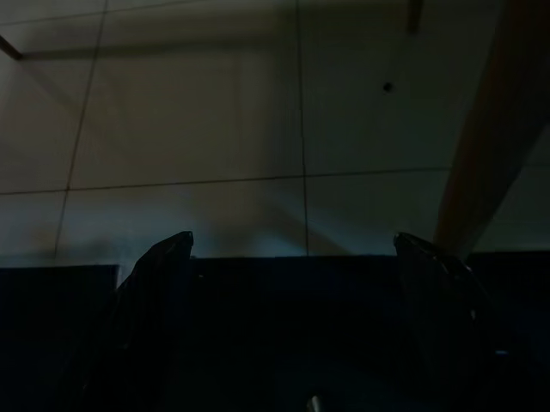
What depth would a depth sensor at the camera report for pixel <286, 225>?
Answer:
The photo places pixel <286, 225> at a depth of 30.4 inches.
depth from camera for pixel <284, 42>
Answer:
Along the camera's viewing axis, pixel <284, 42> is 36.1 inches out.
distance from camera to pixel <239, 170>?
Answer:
Pixel <239, 170> is at a depth of 32.6 inches.
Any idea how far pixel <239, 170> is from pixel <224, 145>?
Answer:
The segment joining pixel <239, 170> and pixel <224, 145> has a length of 3.0 inches.
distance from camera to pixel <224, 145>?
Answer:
Measured from the camera, pixel <224, 145> is 33.5 inches away.
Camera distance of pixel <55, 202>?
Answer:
Measured from the camera, pixel <55, 202> is 33.1 inches away.
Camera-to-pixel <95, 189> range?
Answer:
From the viewpoint of this photo, pixel <95, 189> is 33.2 inches away.
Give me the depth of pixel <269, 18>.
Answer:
The range from the camera to pixel <269, 18> is 37.1 inches.
